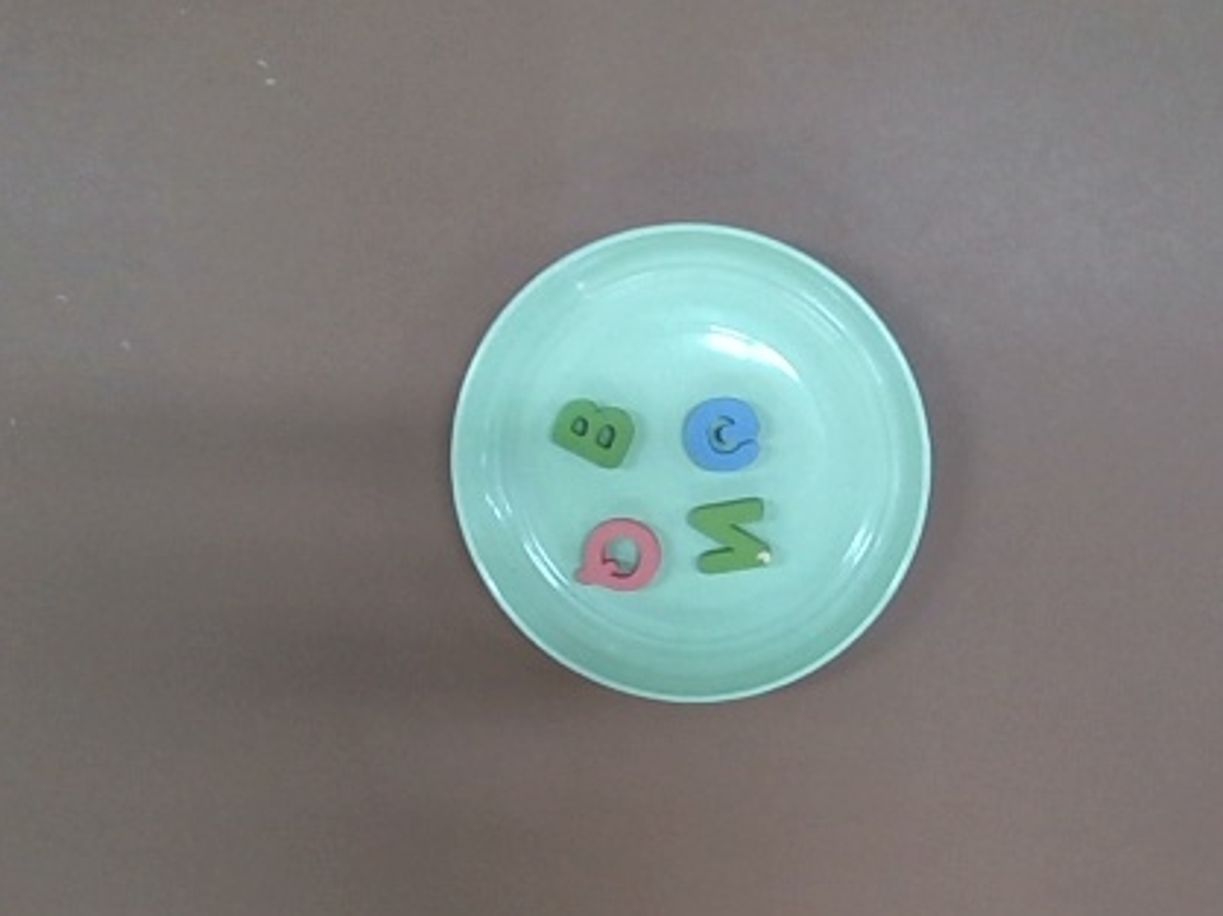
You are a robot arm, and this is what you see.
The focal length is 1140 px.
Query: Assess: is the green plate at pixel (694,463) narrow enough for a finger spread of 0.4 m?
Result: yes
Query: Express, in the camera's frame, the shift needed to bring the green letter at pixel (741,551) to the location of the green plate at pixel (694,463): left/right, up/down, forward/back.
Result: left by 0.020 m / up by 0.037 m / back by 0.009 m
